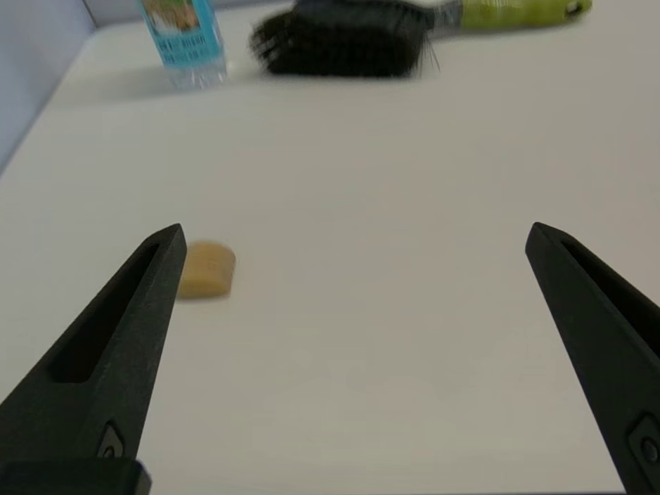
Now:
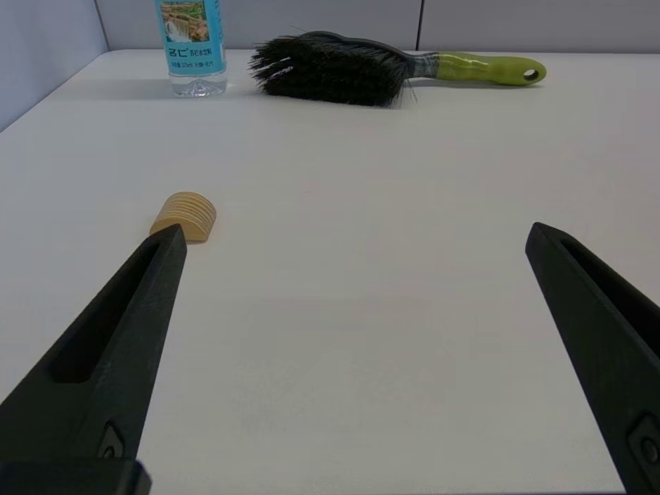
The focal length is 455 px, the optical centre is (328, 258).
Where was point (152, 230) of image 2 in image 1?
hidden
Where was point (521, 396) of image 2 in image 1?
[559, 473]
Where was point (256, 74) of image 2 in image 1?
[258, 54]
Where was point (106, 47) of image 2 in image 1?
[93, 24]
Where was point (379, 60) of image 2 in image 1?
[391, 28]
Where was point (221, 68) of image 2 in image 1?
[218, 51]
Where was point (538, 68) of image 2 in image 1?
[580, 1]
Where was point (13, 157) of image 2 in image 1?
[25, 197]
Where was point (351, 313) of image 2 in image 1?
[382, 378]
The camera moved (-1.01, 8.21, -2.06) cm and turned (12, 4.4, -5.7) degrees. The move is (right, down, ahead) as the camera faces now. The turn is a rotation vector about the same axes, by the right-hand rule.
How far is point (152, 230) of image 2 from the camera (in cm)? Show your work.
In image 1: hidden, so can't triangulate
Depth ≈ 27.6 cm
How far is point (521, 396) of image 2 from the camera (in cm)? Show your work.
In image 1: (559, 473)
Lens distortion: small
With the camera's turn undone = (559, 473) rotated by (-12, -4.4, 5.7) degrees = (516, 617)
Shift in y = 617 - 396 = 221 px
Pixels from centre = 617 - 258 = 359 px
Depth = (focal length · move down - pixels from centre · move ahead) / shift = (455 · 8.21 - 359 · (-2.06)) / 221 = (3735.55 - (-739.54)) / 221 = 4475.09 / 221 = 20.2 cm
